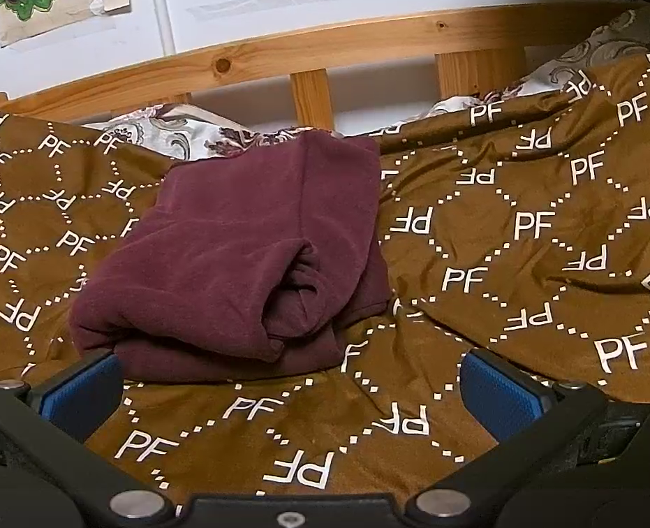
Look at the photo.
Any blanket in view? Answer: yes
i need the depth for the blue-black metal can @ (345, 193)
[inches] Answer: no blue-black metal can in this image
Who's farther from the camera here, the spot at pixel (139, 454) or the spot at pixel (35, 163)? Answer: the spot at pixel (35, 163)
